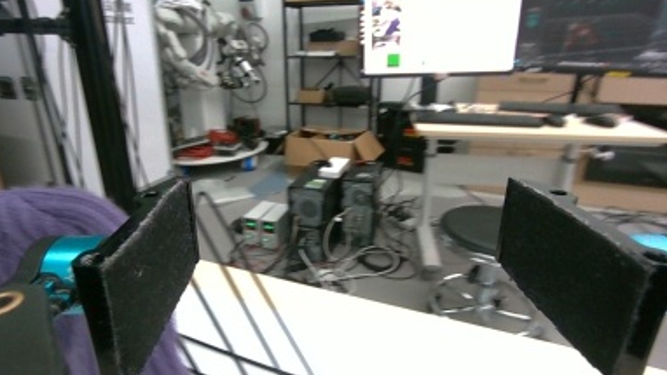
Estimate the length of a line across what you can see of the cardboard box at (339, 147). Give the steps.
Actual size ≈ 71.2 cm
Edge pixels: (287, 147), (381, 147)
Apparent size = 381 - 287 = 94 px
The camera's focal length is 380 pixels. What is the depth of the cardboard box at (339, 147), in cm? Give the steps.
Distance = focal length × actual size / apparent size = 380 × 71.2 / 94 = 287.8 cm
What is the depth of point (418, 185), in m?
2.66
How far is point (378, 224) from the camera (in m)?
1.96
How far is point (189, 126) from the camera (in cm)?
305.3
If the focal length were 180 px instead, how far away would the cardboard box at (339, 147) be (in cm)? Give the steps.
Distance = focal length × actual size / apparent size = 180 × 71.2 / 94 = 136.3 cm
